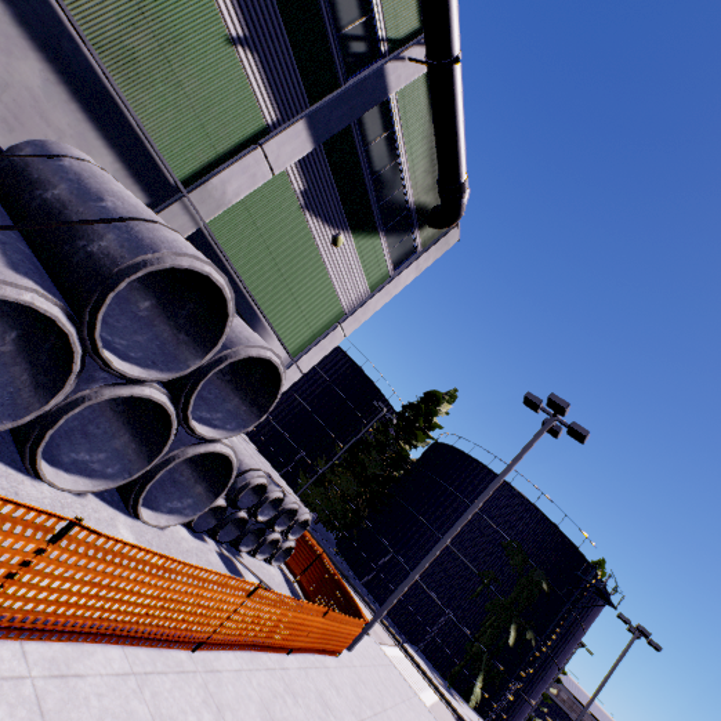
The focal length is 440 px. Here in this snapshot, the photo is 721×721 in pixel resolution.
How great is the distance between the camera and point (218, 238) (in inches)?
525

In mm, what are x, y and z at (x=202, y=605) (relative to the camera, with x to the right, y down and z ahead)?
(-1873, 2934, 5394)

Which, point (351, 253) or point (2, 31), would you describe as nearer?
point (2, 31)

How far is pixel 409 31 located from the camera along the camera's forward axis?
540 inches

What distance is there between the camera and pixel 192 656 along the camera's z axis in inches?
229

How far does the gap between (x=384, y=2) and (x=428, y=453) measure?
3184 cm

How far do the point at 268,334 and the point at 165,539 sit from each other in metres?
9.33

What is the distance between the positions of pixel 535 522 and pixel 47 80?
32461mm

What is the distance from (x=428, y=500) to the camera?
108ft

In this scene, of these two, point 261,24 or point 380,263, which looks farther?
point 380,263

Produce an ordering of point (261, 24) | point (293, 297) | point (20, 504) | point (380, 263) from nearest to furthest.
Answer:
point (20, 504), point (261, 24), point (293, 297), point (380, 263)

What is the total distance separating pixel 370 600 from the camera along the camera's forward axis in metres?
28.0

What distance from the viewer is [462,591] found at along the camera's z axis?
28.7 metres

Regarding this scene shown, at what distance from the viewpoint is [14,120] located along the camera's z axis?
361 inches

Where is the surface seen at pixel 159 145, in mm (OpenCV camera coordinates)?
(-4832, -5209, 11024)

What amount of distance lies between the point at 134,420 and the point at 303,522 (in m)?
7.33

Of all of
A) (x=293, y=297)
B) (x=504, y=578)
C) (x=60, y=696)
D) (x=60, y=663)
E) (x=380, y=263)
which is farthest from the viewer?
(x=504, y=578)

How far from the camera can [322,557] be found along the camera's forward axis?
1437 centimetres

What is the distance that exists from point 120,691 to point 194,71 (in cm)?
1189

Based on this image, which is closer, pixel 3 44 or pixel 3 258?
pixel 3 258

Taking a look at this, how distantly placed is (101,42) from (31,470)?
8578 millimetres

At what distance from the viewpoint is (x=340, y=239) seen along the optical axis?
635 inches

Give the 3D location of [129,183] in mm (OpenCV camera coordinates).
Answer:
(-5556, -4295, 11038)
